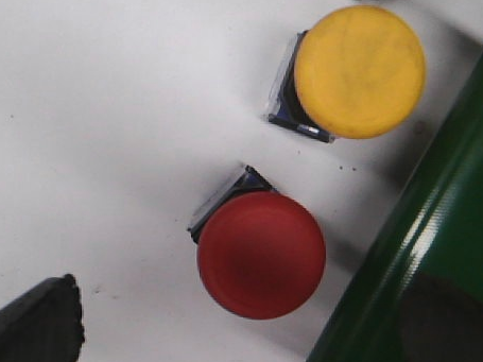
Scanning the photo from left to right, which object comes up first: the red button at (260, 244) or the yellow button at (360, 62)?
the red button
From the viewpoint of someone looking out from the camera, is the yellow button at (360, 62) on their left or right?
right
